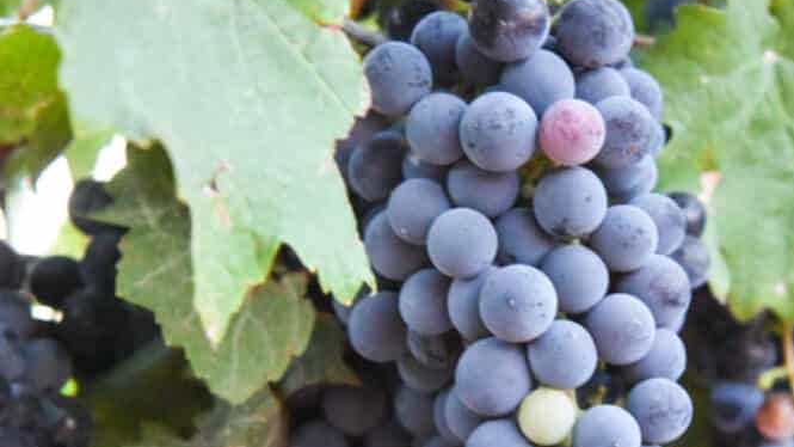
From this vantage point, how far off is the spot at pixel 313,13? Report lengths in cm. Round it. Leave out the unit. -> 45
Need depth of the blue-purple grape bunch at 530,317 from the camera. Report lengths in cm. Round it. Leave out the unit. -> 44
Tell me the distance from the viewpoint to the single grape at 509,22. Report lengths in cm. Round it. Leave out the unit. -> 45
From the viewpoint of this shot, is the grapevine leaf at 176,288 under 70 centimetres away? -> yep
